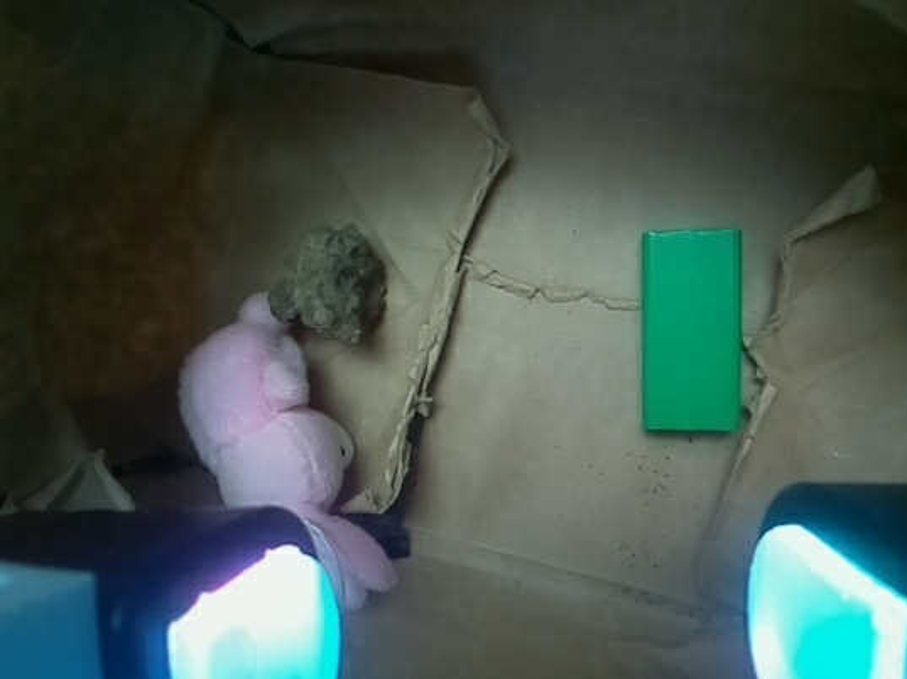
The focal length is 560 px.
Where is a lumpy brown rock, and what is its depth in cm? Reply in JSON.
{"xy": [331, 282], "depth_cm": 16.1}
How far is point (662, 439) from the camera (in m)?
0.171
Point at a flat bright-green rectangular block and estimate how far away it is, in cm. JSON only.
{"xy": [691, 331], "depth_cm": 16.6}
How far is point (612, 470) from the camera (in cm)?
17.2
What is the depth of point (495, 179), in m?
0.183
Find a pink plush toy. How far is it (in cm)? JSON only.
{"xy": [271, 423], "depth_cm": 14.9}
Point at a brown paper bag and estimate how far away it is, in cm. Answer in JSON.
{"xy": [558, 439], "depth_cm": 17.5}
